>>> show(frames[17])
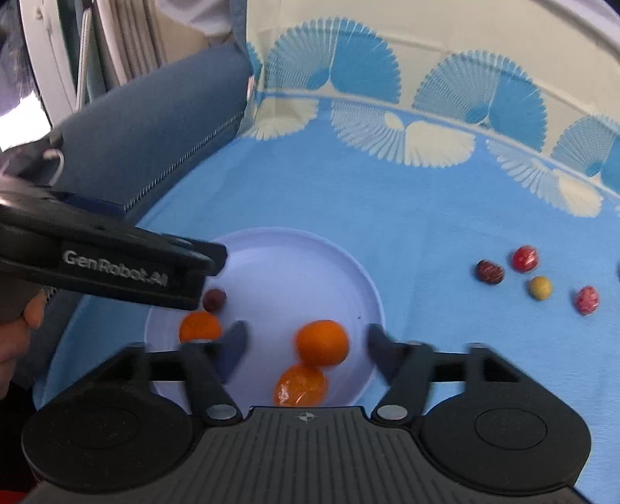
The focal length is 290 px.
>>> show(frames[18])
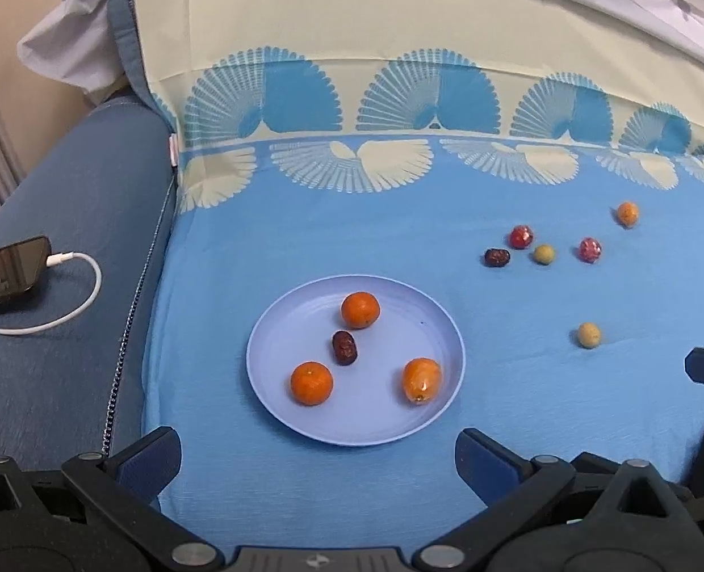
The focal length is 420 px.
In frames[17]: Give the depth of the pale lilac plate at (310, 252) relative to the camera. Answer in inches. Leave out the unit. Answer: 10.9
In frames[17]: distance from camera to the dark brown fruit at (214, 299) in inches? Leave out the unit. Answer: 9.6
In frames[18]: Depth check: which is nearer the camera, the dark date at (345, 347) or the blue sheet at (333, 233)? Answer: dark date
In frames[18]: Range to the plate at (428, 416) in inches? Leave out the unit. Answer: 13.2
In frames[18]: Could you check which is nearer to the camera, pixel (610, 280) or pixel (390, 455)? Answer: pixel (390, 455)
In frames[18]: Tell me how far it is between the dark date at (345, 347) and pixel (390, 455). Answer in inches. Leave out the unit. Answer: 4.3
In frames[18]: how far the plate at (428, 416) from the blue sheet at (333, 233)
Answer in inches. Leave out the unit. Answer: 11.6
